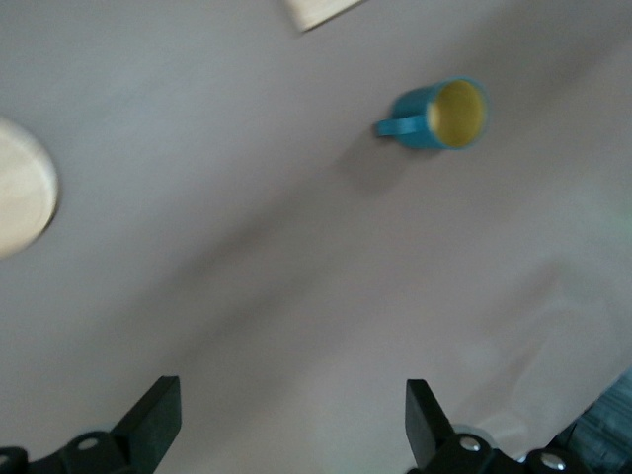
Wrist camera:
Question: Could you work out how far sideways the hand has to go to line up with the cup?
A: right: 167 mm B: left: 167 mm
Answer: A

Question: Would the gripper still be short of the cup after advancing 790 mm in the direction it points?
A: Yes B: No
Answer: B

